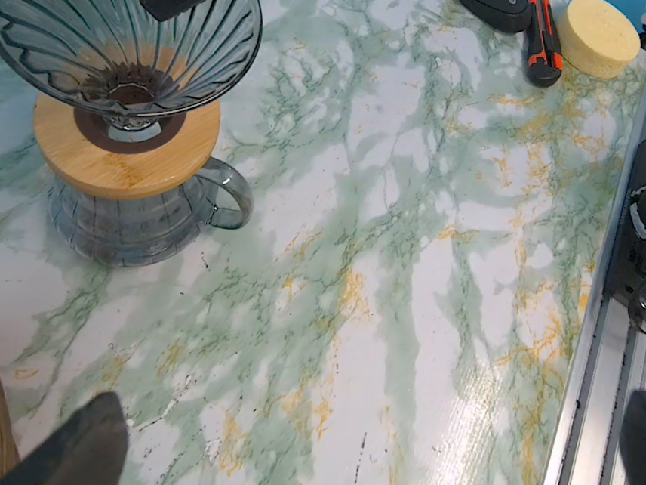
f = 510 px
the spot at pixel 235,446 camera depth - 355 mm
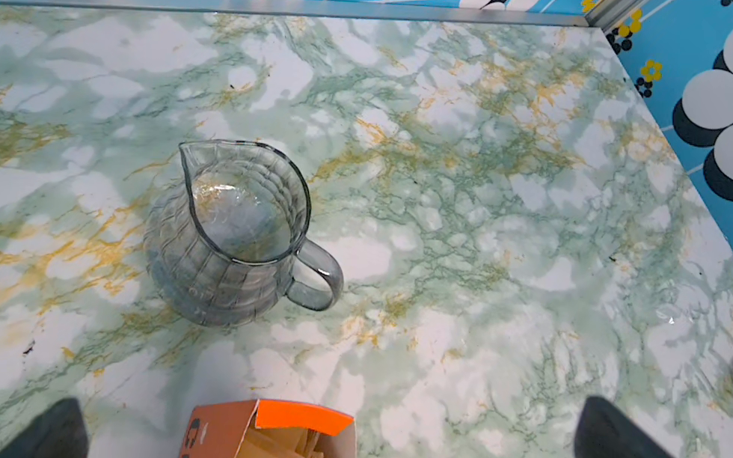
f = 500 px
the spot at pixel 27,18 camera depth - 362 mm
